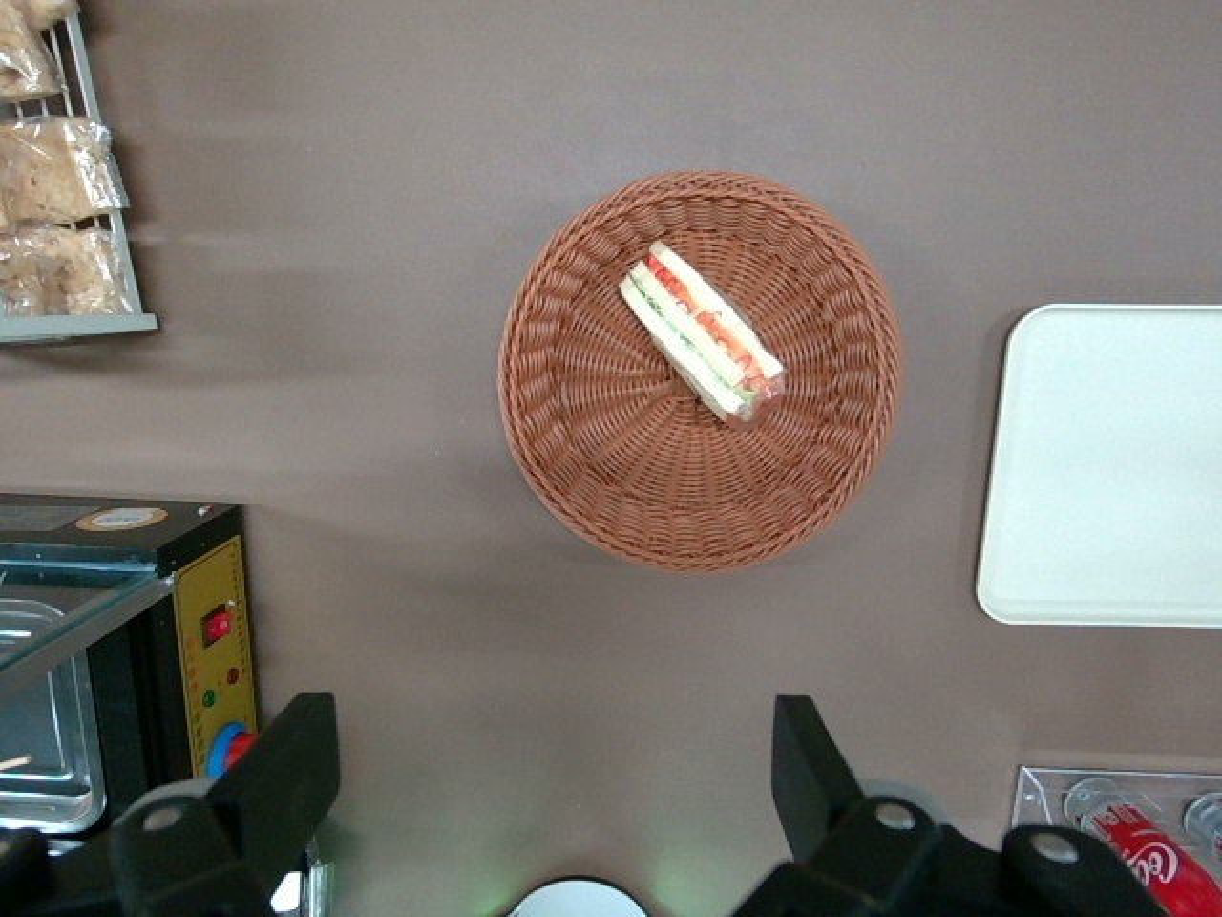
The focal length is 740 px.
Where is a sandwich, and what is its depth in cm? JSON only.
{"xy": [701, 331], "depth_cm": 49.1}
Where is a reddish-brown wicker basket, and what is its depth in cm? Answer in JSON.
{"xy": [573, 419], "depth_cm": 59.5}
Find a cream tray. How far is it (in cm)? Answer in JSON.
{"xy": [1119, 470], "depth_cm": 59.9}
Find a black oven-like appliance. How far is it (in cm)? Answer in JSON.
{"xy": [113, 671], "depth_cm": 52.4}
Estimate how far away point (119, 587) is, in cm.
50.1
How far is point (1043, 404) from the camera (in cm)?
58.9
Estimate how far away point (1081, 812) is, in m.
0.653
